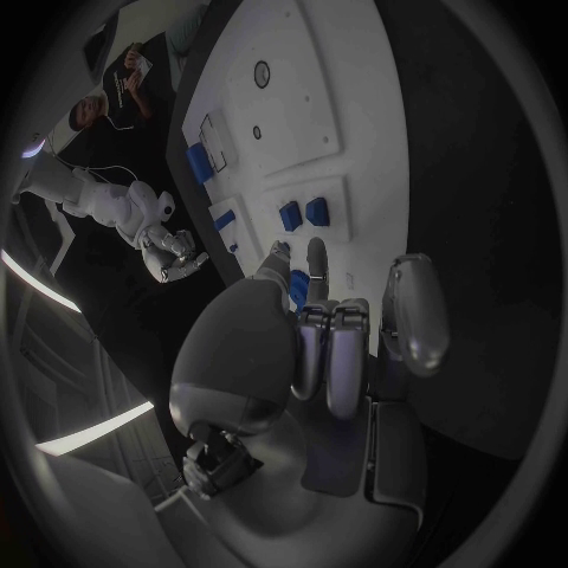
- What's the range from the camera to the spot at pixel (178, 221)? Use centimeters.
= 59.3
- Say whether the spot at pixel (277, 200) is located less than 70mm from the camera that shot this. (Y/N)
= N
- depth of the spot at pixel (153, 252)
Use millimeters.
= 271
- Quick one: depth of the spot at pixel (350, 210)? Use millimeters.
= 134
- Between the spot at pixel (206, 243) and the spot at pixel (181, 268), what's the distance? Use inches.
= 14.8
